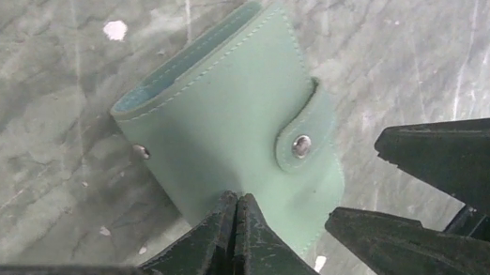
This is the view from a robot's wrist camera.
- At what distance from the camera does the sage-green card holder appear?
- Roughly 13.9 cm from the viewpoint.
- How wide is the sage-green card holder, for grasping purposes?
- Maybe 7.6 cm.
